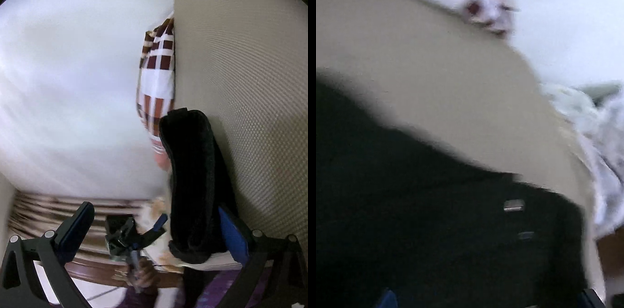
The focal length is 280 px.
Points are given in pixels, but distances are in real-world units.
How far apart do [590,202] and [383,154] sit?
27.84 inches

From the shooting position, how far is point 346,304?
0.396 feet

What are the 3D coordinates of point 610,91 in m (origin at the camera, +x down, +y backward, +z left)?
(-0.295, -1.072, -0.587)

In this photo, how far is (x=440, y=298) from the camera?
0.513ft

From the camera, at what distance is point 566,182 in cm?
51.9

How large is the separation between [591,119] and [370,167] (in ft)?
2.944

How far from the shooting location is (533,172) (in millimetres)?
411

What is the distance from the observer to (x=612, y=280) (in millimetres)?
2286

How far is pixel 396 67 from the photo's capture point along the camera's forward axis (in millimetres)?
270

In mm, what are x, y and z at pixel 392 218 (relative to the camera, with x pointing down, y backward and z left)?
(38, -163, 48)

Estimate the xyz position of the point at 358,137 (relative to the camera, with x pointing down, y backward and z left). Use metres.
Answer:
(-0.013, -0.178, 0.074)

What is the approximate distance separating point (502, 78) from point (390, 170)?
1.169ft

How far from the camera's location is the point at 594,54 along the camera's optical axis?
85.3 cm

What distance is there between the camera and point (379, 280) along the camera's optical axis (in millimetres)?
140

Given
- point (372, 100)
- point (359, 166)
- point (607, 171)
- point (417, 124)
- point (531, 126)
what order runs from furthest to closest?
1. point (607, 171)
2. point (531, 126)
3. point (417, 124)
4. point (372, 100)
5. point (359, 166)

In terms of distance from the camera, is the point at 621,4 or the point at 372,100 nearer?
the point at 372,100

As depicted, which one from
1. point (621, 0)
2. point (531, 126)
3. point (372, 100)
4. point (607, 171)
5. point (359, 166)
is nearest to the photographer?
point (359, 166)

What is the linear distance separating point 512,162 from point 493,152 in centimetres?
4.2

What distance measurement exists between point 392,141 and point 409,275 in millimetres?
93

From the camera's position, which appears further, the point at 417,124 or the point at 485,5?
the point at 485,5

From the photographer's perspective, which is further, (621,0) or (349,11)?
(621,0)

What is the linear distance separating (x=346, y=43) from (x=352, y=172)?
5.62 inches

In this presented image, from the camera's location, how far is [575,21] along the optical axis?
2.310ft
